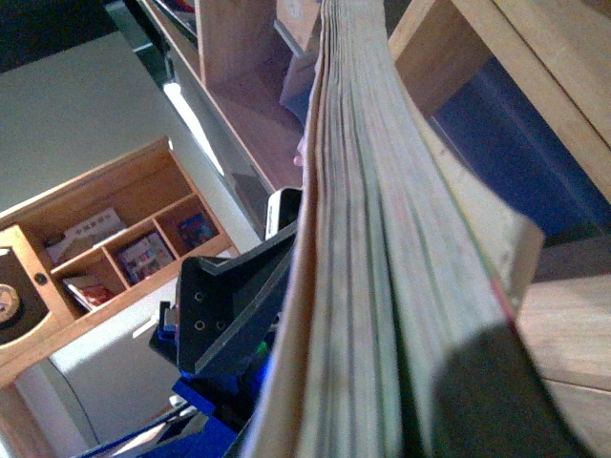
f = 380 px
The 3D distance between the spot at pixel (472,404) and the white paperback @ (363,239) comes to 3.3 centimeters.
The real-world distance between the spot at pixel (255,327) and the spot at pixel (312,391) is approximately 11.4 centimeters.
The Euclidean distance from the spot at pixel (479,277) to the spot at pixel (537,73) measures 20.6 centimeters.
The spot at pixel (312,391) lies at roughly 6.8 centimeters from the camera.
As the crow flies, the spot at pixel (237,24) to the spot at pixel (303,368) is 65.6 centimeters.
